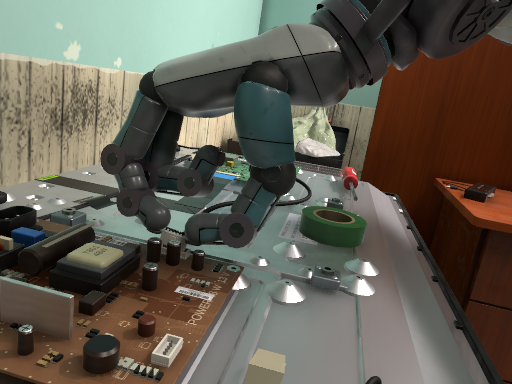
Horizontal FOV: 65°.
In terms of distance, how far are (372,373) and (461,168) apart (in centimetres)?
125.2

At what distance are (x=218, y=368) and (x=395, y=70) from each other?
126.8cm

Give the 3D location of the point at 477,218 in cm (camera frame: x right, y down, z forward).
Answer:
(46.6, 5.6, 83.9)

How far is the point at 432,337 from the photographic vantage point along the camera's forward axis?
0.840ft

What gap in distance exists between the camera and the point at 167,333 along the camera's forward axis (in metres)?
0.188

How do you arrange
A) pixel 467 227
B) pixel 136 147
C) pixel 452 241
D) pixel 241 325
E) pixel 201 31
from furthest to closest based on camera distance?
pixel 452 241
pixel 467 227
pixel 201 31
pixel 136 147
pixel 241 325

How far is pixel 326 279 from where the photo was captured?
0.273 meters

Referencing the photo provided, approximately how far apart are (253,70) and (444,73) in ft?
3.905

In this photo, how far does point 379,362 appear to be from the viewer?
205mm

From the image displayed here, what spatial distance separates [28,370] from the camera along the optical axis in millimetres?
154

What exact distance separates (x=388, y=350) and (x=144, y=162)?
0.200m

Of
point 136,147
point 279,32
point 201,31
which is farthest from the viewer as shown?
point 201,31

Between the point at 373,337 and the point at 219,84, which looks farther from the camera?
the point at 219,84

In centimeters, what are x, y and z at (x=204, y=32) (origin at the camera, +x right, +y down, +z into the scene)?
(-11.9, -36.8, 92.1)

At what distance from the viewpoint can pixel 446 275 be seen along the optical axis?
1.093 meters

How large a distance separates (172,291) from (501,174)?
1.322 m

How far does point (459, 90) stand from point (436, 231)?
0.449m

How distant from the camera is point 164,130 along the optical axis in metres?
0.287

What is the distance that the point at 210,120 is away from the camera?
107.5 centimetres

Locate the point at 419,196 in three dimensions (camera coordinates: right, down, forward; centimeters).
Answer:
(54.5, 1.5, 133.0)

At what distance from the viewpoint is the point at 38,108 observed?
48.9 centimetres

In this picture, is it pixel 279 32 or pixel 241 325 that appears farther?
pixel 279 32

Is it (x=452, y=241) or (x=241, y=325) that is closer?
(x=241, y=325)
